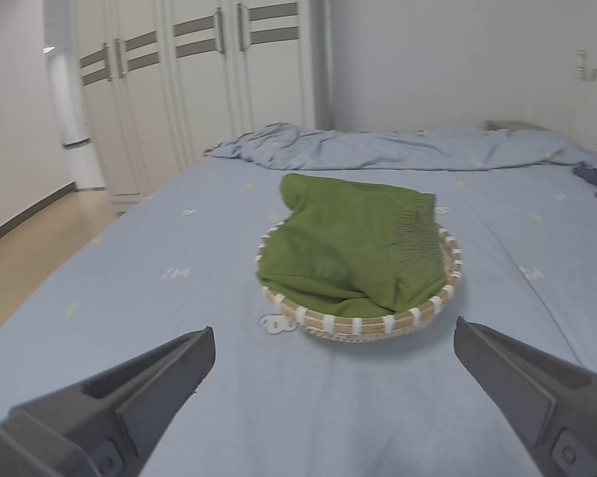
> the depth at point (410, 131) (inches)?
65.1 in.
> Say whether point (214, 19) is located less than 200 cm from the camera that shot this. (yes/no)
Yes.
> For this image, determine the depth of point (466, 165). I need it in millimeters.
726 mm.
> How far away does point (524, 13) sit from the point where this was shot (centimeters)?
99.0 cm.
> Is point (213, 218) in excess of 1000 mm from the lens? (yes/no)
No.
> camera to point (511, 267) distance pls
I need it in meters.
0.354 m.
